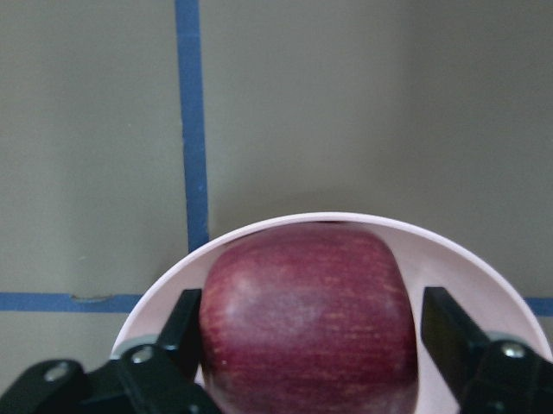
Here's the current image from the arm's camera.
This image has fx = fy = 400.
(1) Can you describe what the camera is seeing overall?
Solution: A dark red apple sits in a pale pink, rounded dish, with black gripper fingers on either side of it. The dish rests on a plain grey-brown surface marked with strips of blue tape.
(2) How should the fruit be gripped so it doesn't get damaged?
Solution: Close the fingers gently around its sides, using just enough force to keep it from slipping, so it doesn't bruise.
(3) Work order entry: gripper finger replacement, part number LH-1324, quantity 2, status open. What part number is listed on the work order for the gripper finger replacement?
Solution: LH-1324
(4) What's the range from the camera to the apple @ [307, 327]? Measure in centimetres. Round it. Tell me briefly.
Solution: Approximately 12 cm.
